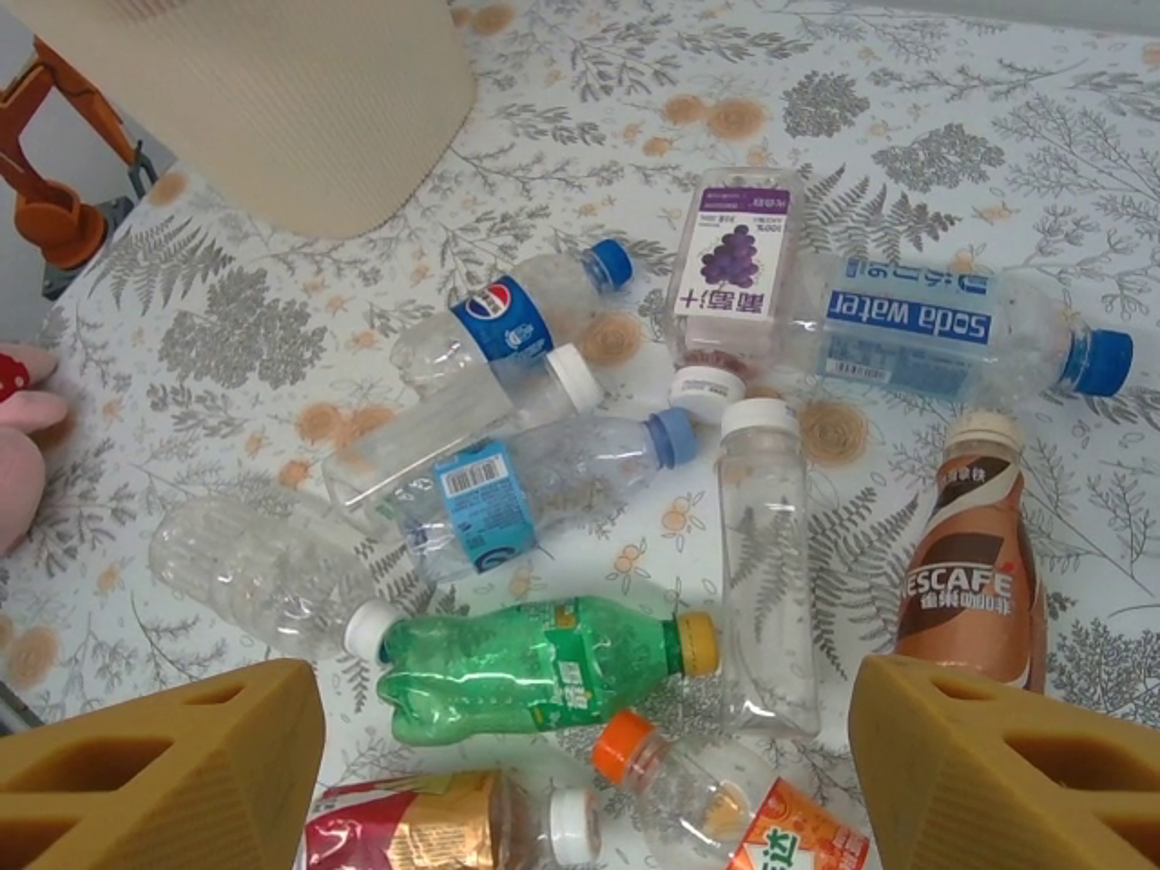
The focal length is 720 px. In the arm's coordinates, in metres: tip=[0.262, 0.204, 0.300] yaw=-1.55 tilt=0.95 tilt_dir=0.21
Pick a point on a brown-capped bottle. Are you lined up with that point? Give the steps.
Brown-capped bottle: pixel (972, 615)
Where the gripper would land if it went straight down: (732, 759)
Gap right in the picture ≈ 0.102 m
Gap up in the picture ≈ 0.051 m
Picture right, in the arm's axes = (cos(yaw), sin(yaw)) = (cos(-1.55), sin(-1.55)) = (0.021, -1.000)
Picture up, in the arm's axes = (-sin(yaw), cos(yaw)) = (1.000, 0.021)
Move = gap right * picture right + gap up * picture up = 0.102 * (0.021, -1.000) + 0.051 * (1.000, 0.021) = (0.053, -0.101) m
New position = tip + move = (0.262, 0.204) + (0.053, -0.101) = (0.315, 0.103) m
Length of the move = sqrt(0.053^2 + (-0.101)^2) = 0.114 m
Lined up (within 0.02 m)? 0.114 >= 0.02, so no
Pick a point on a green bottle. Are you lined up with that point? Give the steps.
Green bottle: pixel (550, 666)
Where the gripper would land if it went straight down: (732, 759)
Gap right in the picture ≈ -0.077 m
Gap up in the picture ≈ 0.040 m
Picture right, in the arm's axes = (cos(yaw), sin(yaw)) = (cos(-1.55), sin(-1.55)) = (0.021, -1.000)
Picture up, in the arm's axes = (-sin(yaw), cos(yaw)) = (1.000, 0.021)
Move = gap right * picture right + gap up * picture up = -0.077 * (0.021, -1.000) + 0.040 * (1.000, 0.021) = (0.038, 0.078) m
New position = tip + move = (0.262, 0.204) + (0.038, 0.078) = (0.300, 0.282) m
Length of the move = sqrt(0.038^2 + 0.078^2) = 0.087 m
Lined up (within 0.02 m)? 0.087 >= 0.02, so no
